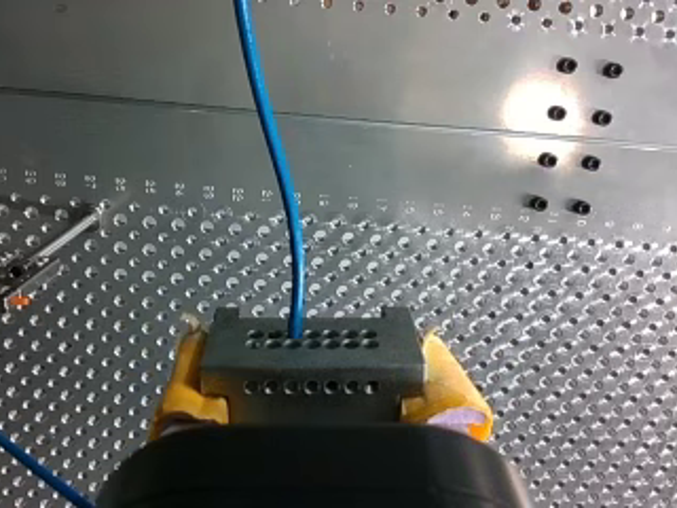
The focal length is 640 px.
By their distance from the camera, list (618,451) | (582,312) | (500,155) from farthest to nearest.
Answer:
(618,451), (582,312), (500,155)

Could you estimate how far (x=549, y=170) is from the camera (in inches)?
17.52

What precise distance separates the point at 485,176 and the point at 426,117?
5.8 cm

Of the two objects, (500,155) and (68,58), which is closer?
(68,58)

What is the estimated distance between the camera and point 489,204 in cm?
44.9

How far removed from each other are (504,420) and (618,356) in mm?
97

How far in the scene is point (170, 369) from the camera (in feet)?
1.54

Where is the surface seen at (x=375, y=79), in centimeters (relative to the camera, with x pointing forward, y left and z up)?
(42.0, -2.4, 11.3)

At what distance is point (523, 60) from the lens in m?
0.42

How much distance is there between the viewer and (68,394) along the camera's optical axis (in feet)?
1.55

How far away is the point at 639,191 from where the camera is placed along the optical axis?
454 millimetres

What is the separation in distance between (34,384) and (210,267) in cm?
16.3

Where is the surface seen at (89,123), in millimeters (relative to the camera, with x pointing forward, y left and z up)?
(416, 164, 86)

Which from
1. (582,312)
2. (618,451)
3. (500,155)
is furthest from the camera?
(618,451)

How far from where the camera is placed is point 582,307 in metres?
0.48

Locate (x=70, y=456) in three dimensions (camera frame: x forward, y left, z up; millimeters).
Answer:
(486, 210, -158)

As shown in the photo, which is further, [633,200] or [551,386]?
[551,386]

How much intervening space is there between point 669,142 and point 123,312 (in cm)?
39.5

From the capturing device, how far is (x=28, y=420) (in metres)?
0.47

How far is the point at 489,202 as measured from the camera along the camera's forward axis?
1.473 feet

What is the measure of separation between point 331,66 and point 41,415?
1.111ft

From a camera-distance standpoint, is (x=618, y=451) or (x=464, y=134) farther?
(x=618, y=451)

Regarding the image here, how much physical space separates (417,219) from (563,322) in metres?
0.14
